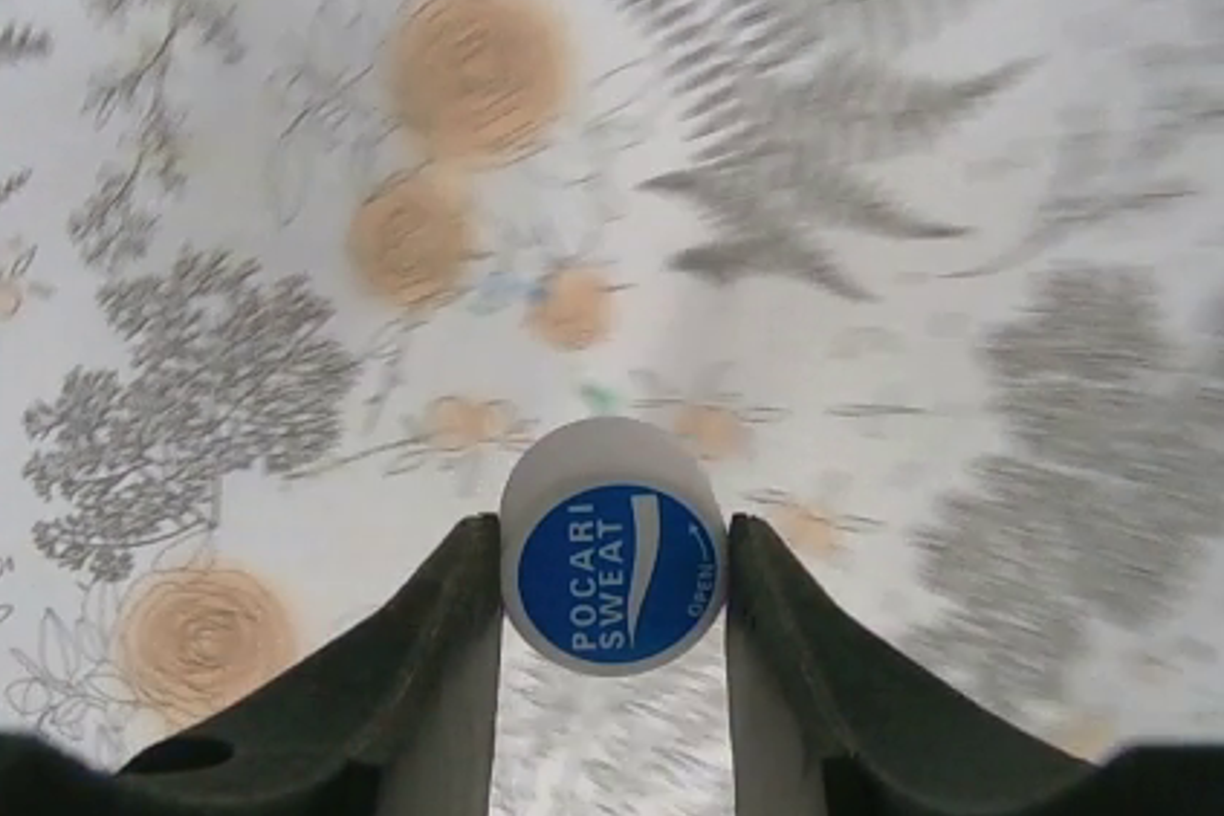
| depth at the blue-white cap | 13.5 centimetres |
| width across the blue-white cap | 2.6 centimetres |
